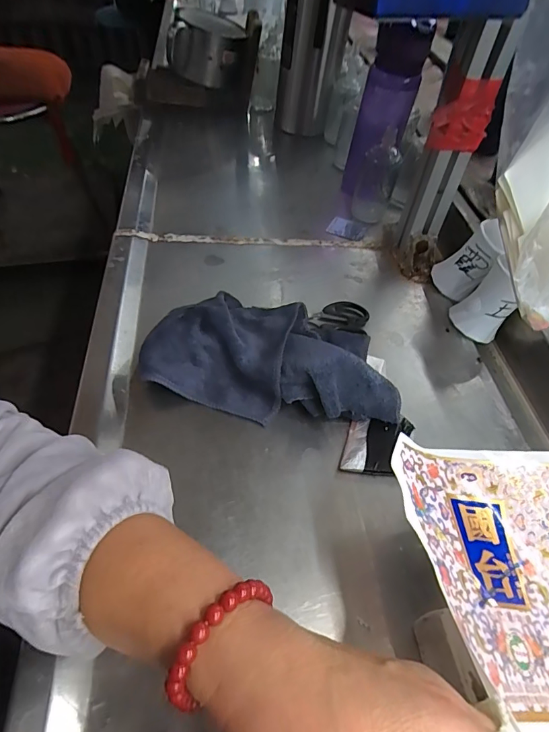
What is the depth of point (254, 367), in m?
0.384
